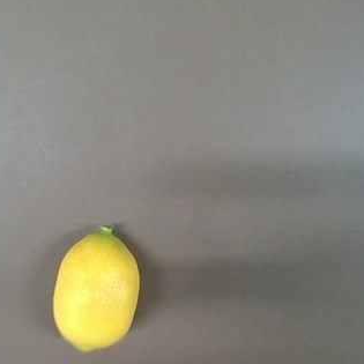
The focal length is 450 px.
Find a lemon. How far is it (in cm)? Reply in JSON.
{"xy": [96, 290], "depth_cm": 31.5}
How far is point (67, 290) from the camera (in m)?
0.320
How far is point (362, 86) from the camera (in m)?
0.351
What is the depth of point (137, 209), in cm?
36.4
